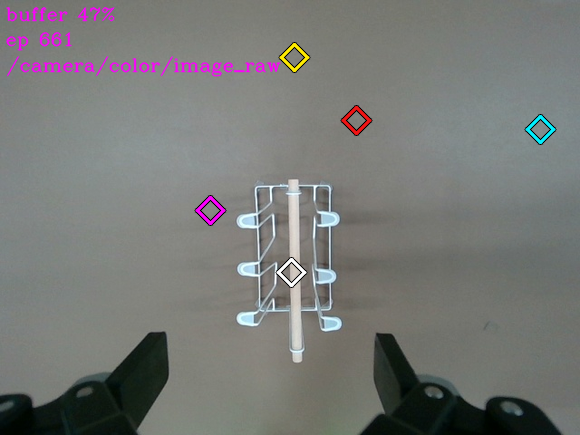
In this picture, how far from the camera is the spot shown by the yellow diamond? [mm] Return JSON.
{"answer_mm": 589}
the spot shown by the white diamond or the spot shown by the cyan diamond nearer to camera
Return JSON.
{"answer": "spot shown by the white diamond"}
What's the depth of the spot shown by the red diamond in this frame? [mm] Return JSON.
{"answer_mm": 604}
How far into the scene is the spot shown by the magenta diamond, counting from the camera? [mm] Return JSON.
{"answer_mm": 625}
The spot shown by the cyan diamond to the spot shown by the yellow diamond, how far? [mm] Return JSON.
{"answer_mm": 446}
